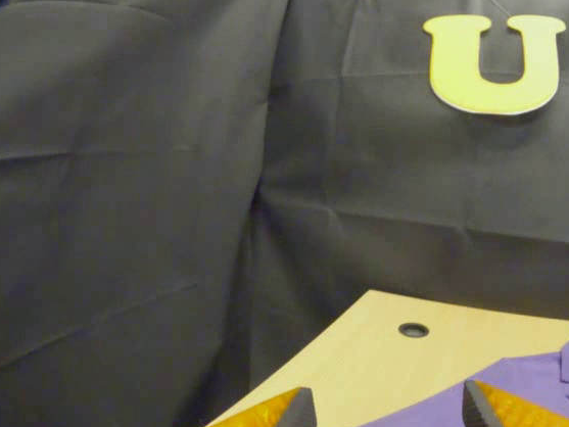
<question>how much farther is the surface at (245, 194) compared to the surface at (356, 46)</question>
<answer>Approximately 8.9 inches.</answer>
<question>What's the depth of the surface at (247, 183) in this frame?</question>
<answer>Close to 43.8 inches.</answer>
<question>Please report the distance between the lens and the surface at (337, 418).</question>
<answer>Around 13.4 inches.</answer>
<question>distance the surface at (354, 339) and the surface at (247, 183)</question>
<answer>Approximately 28.5 inches.</answer>
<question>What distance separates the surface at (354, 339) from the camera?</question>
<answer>It's about 21.5 inches away.</answer>
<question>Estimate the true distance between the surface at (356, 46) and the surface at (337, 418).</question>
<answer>Around 41.5 inches, point to point.</answer>
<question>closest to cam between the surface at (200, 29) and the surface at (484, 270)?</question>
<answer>The surface at (484, 270), by the look of it.</answer>
